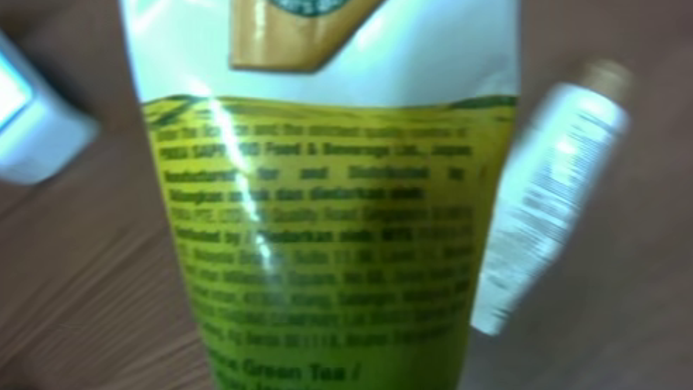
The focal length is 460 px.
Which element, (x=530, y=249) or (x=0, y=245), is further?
(x=0, y=245)

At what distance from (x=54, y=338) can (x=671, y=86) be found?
1.950ft

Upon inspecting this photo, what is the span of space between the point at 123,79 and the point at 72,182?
0.389ft

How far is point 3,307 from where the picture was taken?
1.525 feet

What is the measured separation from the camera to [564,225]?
32.5cm

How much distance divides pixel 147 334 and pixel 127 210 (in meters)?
0.122

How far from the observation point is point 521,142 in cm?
34.6

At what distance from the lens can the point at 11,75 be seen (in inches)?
16.01

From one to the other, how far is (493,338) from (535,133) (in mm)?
160

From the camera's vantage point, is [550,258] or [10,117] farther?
[10,117]

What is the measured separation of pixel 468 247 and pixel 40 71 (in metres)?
0.575

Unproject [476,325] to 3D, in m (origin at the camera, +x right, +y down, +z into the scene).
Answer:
(0.100, 0.101, 0.348)

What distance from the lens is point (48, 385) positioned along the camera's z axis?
17.32 inches

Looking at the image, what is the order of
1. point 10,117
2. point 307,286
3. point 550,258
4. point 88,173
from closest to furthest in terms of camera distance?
point 307,286, point 550,258, point 10,117, point 88,173

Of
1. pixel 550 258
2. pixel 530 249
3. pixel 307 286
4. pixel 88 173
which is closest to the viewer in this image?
pixel 307 286

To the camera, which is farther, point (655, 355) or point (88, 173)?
point (88, 173)

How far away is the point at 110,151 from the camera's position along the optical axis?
0.460 metres

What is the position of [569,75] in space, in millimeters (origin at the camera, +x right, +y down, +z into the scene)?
(178, -95, 371)

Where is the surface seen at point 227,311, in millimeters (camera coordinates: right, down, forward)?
(-15, 15, 58)

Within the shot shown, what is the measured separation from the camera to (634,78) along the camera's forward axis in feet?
1.178

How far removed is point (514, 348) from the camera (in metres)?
0.350

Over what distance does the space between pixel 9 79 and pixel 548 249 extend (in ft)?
1.568

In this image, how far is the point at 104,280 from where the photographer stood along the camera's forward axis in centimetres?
44.1
